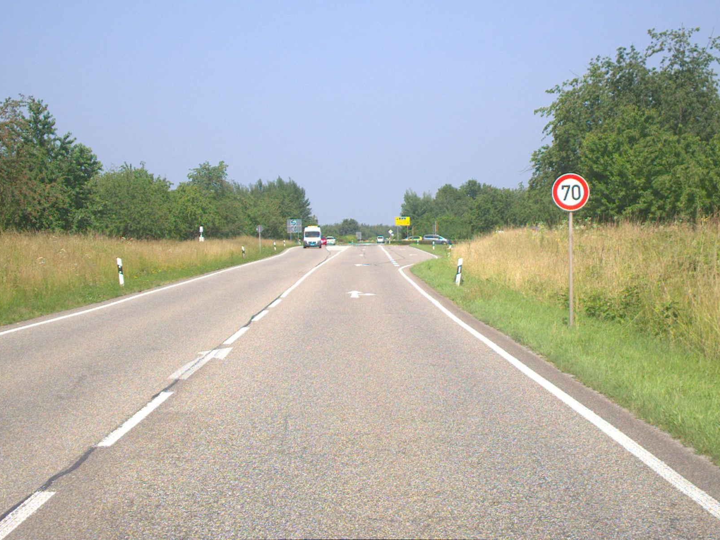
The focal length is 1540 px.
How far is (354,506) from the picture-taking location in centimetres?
901

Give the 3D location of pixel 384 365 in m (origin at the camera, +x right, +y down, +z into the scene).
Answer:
(0.30, 1.16, 18.89)

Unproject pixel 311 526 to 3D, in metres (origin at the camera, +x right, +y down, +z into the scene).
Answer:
(-0.26, 1.38, 8.34)

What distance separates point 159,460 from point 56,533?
2.70m

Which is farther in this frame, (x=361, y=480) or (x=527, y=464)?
(x=527, y=464)

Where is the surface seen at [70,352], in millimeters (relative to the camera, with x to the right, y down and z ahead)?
(-4009, 1128, 21362)

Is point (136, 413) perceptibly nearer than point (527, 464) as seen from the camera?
No

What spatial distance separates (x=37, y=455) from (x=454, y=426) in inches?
137

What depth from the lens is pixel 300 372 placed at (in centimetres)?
1817

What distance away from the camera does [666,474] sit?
1021 centimetres

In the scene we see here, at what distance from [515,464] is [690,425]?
2124 millimetres

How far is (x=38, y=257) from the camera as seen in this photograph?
4465 centimetres

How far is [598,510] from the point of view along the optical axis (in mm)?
8851

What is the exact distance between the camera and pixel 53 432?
12524mm

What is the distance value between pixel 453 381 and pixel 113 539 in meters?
9.07

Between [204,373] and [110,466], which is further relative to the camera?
[204,373]

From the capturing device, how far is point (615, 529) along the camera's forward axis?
8.26 meters

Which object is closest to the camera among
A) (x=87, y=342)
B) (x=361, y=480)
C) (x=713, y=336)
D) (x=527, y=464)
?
(x=361, y=480)

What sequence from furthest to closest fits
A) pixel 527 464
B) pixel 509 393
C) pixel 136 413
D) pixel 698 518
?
pixel 509 393, pixel 136 413, pixel 527 464, pixel 698 518

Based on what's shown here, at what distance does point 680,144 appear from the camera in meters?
73.1

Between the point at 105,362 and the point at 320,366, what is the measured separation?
2.78 m

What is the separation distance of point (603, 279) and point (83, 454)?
2092 centimetres

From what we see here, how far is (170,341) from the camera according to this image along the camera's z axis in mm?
23512
